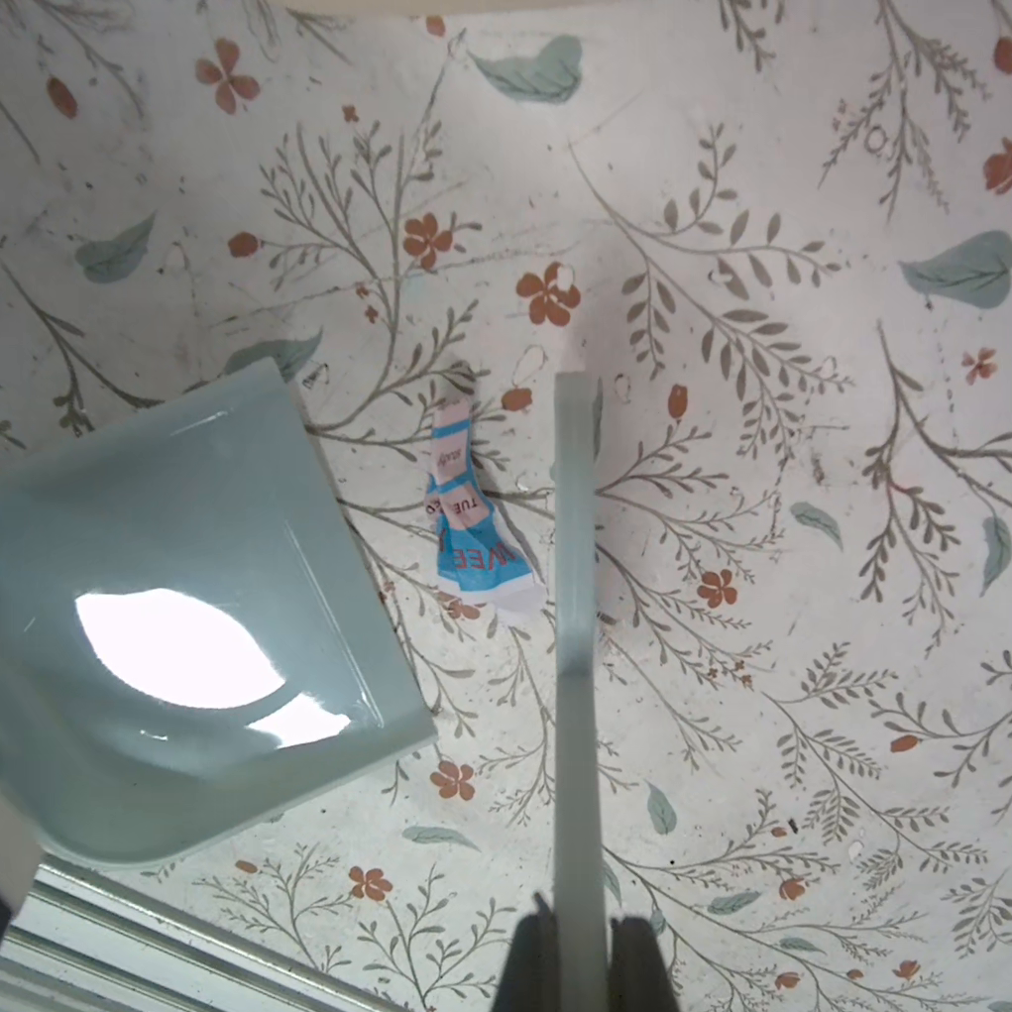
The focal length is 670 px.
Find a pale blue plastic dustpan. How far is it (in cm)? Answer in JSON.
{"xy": [128, 621], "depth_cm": 22.2}
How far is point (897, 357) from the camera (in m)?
0.203
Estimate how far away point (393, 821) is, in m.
0.266
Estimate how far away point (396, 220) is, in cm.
18.3
